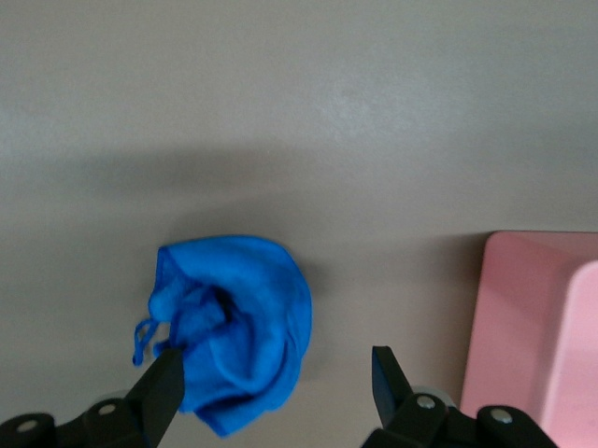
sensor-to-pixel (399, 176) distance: 0.276 m
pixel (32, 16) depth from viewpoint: 0.243 m
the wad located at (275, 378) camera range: 0.258 m
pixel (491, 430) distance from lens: 0.092 m
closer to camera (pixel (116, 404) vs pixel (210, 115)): pixel (116, 404)
